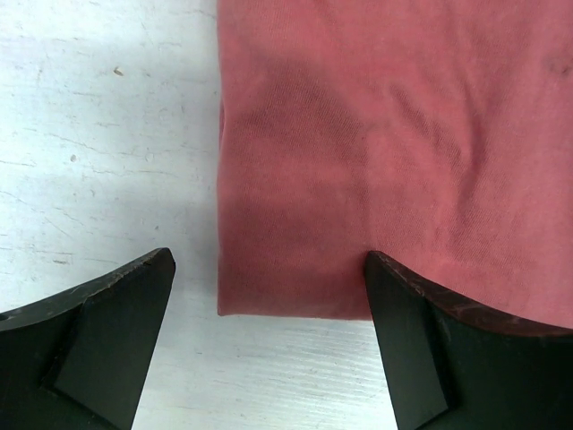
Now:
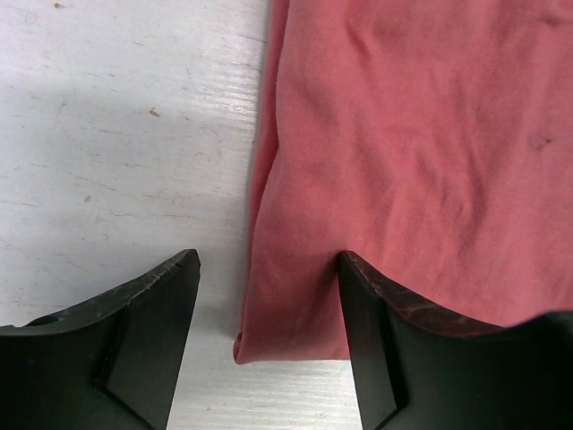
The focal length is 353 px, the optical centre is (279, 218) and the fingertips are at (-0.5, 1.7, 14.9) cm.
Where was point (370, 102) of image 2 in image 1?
[327, 38]
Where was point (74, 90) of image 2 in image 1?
[48, 57]
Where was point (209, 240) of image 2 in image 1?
[182, 194]
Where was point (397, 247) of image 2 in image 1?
[384, 202]
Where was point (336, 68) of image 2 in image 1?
[281, 6]
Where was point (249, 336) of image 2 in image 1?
[228, 295]
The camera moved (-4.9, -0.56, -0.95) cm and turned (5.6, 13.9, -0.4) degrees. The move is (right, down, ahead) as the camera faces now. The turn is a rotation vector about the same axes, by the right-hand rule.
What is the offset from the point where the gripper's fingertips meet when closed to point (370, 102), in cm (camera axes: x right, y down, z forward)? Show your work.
Match in image 1: (327, 38)
Lens distortion: small
Without the rotation = (327, 38) rotated by (-5.6, -13.9, 0.4) degrees = (242, 80)
Shift in x = 242 - 370 = -128 px
Pixels from centre = 242 - 279 = -37 px
Depth = (focal length · move right - pixels from centre · move ahead) / shift = (353 · (-4.9) - (-37) · (-0.95)) / (-128) = (-1729.7 - 35.15) / (-128) = -1764.85 / (-128) = 13.8 cm
Right of the camera = (x - centre x) · depth / focal length = (370 - 279) · 13.8 / 353 = 3.6 cm
Down from the camera = (y - centre y) · depth / focal length = (102 - 218) · 13.8 / 353 = -4.5 cm
Offset = (right, down, depth) - fingertips = (3.6, -4.5, 13.8) - (-0.5, 1.7, 14.9) = (4.1, -6.2, -1.1) cm
Between the fingers? no
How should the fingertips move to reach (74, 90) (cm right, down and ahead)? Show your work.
Match in image 1: (48, 57)
Lens distortion: small
Without the rotation = (48, 57) rotated by (-5.6, -13.9, 0.4) degrees = (-84, 65)
Shift in x = -84 - 74 = -158 px
Pixels from centre = -84 - 279 = -363 px
Depth = (focal length · move right - pixels from centre · move ahead) / shift = (353 · (-4.9) - (-363) · (-0.95)) / (-158) = (-1729.7 - 344.85) / (-158) = -2074.55 / (-158) = 13.1 cm
Right of the camera = (x - centre x) · depth / focal length = (74 - 279) · 13.1 / 353 = -7.6 cm
Down from the camera = (y - centre y) · depth / focal length = (90 - 218) · 13.1 / 353 = -4.8 cm
Offset = (right, down, depth) - fingertips = (-7.6, -4.8, 13.1) - (-0.5, 1.7, 14.9) = (-7.1, -6.5, -1.8) cm
Between the fingers? no
